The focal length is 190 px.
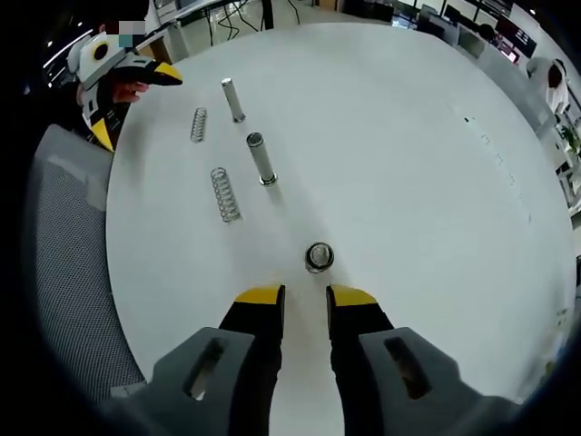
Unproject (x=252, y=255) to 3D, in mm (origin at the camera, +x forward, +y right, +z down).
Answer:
(150, -36, 37)

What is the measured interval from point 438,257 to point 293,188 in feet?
0.508

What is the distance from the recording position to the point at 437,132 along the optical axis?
0.211 m

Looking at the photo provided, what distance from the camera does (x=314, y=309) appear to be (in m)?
0.132

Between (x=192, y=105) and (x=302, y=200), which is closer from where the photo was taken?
(x=302, y=200)

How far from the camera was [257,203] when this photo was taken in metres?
0.169

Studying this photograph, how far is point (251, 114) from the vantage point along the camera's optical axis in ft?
0.716

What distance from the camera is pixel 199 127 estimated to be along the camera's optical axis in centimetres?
21.4

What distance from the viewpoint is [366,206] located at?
0.541 feet

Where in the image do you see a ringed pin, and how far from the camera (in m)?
[318,257], 0.147 m

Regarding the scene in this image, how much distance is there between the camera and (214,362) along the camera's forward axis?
0.153ft

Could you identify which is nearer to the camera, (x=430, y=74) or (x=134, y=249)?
(x=134, y=249)

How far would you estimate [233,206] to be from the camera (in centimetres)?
16.8

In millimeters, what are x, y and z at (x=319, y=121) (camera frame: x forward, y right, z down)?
(210, 25, -104)

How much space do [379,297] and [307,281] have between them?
6.0 centimetres

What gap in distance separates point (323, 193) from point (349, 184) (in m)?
0.027

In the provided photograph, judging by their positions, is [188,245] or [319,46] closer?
[188,245]

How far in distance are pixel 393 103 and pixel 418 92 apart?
0.099m
